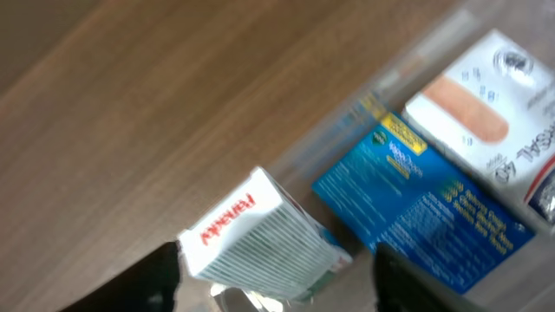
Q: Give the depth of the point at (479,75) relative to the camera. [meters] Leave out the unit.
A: 0.176
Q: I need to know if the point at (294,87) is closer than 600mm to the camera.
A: yes
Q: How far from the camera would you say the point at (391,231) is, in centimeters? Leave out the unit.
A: 17.9
